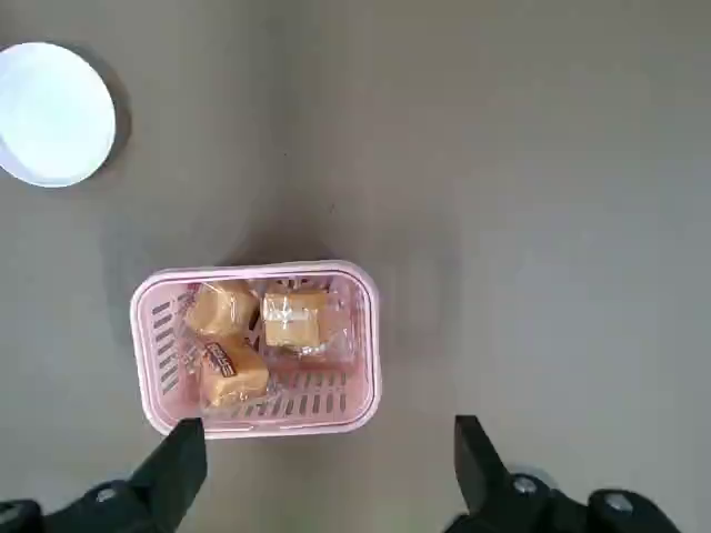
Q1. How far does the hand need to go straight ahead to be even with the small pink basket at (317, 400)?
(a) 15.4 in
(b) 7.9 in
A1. a

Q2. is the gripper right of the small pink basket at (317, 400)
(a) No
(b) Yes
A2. b

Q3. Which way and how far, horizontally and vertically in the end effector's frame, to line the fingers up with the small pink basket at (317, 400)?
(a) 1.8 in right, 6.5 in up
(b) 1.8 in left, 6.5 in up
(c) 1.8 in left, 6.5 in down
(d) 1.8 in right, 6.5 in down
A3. c

